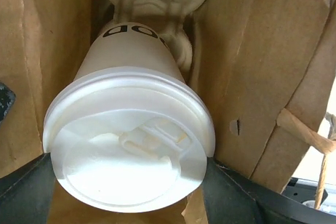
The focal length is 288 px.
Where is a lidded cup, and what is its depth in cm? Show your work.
Position in the image: (129, 122)
Opposite edges: (54, 171), (186, 86)
Apparent size = sqrt((186 - 54)^2 + (171 - 86)^2) = 157 px
Real size: about 7.5 cm
Depth = focal length * real size / apparent size = 288 * 7.5 / 157 = 13.8 cm
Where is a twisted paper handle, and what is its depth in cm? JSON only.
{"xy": [306, 133], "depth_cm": 9.4}
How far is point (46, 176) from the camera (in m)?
0.13
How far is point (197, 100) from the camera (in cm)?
13.7
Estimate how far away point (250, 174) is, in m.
0.12
